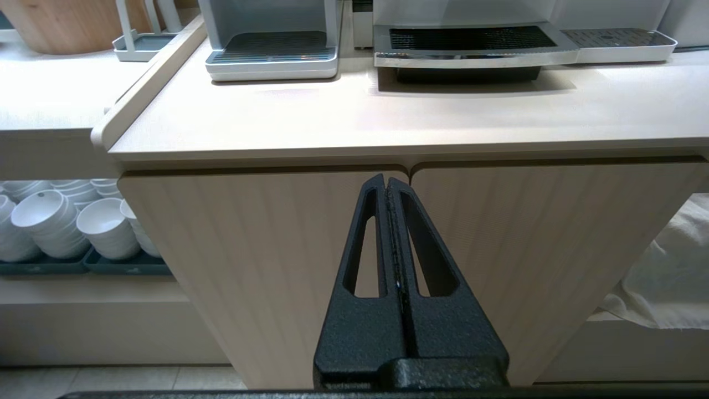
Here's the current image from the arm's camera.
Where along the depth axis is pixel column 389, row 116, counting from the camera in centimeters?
50.3 centimetres

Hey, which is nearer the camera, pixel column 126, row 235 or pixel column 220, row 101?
pixel column 220, row 101

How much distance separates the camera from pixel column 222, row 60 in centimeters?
58.2 centimetres

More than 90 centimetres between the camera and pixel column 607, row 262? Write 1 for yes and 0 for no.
0

